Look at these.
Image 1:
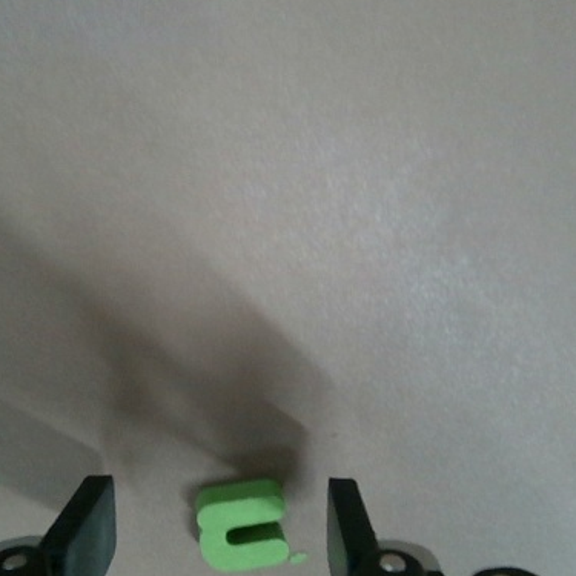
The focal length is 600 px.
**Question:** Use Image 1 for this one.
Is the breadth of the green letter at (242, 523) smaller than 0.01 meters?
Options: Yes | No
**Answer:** No

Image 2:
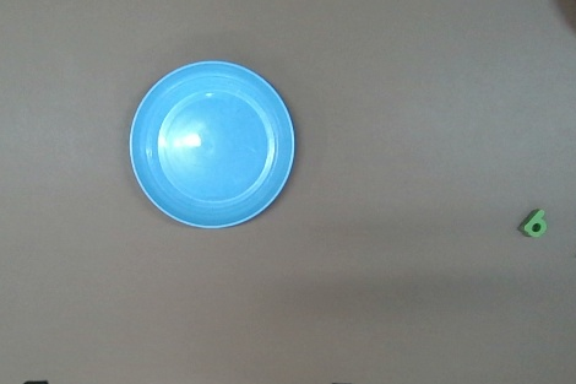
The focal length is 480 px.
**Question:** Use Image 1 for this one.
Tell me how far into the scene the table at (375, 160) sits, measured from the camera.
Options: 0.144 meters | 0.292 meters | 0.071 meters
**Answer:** 0.144 meters

